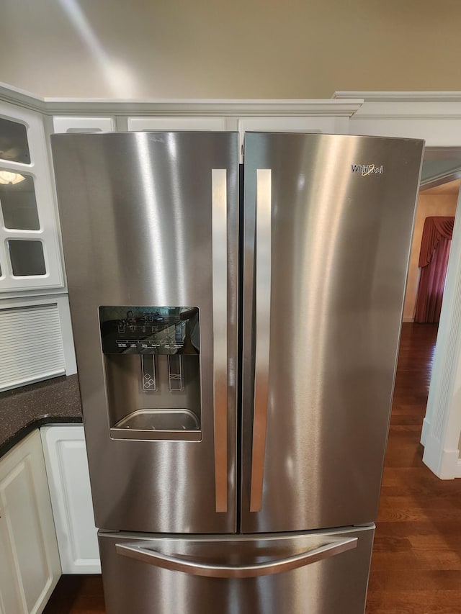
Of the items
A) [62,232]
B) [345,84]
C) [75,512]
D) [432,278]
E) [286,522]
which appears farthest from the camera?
[432,278]

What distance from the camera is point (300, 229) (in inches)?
31.9

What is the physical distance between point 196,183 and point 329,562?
1338 millimetres

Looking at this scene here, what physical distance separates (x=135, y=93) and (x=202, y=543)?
198 centimetres

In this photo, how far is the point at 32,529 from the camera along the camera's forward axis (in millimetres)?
1164

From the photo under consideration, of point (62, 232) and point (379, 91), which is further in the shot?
point (379, 91)

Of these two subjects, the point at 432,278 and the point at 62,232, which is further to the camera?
the point at 432,278

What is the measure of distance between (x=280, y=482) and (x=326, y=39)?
200 centimetres

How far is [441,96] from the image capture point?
1436mm

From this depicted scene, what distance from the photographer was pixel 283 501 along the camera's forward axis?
1.01 metres

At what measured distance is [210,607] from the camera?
1.07 metres

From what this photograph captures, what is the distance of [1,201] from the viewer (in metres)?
1.24

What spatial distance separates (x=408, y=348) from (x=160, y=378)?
4829 millimetres

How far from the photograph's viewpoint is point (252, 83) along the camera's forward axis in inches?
59.4

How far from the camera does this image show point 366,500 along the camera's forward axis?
1045 mm

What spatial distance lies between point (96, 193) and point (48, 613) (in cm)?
185

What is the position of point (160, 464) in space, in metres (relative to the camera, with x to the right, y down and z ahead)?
(-0.23, 0.51, 0.96)

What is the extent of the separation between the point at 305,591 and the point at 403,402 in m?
2.54

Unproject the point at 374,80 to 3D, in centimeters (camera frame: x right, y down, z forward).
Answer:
(74, -117, 153)

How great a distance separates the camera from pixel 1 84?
3.62 ft

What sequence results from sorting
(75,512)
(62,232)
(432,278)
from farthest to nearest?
(432,278)
(75,512)
(62,232)

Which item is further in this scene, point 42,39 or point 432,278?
point 432,278

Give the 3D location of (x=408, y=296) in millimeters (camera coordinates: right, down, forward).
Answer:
(3733, -211, 6227)
